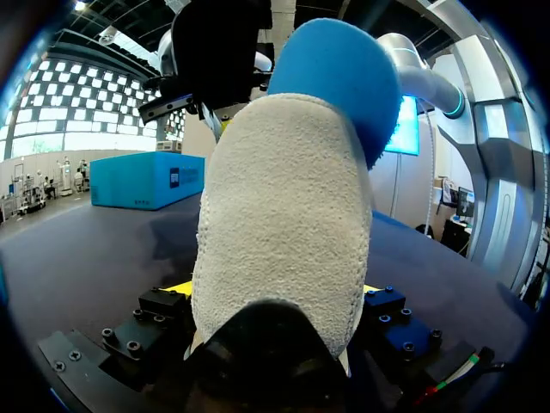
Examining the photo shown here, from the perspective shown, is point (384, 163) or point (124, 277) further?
point (384, 163)

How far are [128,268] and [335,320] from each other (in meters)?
0.20

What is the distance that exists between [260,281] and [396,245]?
0.31 m

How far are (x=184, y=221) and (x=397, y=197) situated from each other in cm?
260.3

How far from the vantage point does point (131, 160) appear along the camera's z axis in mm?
333

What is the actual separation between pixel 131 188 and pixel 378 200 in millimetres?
2525

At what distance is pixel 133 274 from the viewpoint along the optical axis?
0.14 meters

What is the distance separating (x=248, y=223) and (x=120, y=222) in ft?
1.20

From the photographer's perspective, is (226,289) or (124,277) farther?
(124,277)

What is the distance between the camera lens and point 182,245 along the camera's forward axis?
220mm

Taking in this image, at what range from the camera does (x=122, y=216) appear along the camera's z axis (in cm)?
30.2

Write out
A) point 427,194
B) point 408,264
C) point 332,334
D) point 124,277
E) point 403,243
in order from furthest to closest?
point 427,194 > point 403,243 > point 408,264 > point 124,277 > point 332,334

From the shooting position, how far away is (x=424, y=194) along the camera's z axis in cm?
199.2

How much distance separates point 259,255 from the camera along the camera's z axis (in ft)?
0.17

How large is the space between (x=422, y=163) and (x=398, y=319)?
2.88 meters

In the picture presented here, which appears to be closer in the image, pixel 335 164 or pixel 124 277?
pixel 335 164

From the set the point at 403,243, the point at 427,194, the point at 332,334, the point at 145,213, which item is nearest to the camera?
the point at 332,334

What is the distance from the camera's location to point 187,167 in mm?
532

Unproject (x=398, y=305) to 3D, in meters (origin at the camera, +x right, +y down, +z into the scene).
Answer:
(0.059, 0.045, 0.062)

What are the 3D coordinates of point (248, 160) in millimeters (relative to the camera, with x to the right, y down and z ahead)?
(-8, -16, 57)

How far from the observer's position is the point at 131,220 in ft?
0.93

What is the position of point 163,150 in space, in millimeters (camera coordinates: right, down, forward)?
(-2612, -1444, 3595)

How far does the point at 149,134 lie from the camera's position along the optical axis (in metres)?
4.74
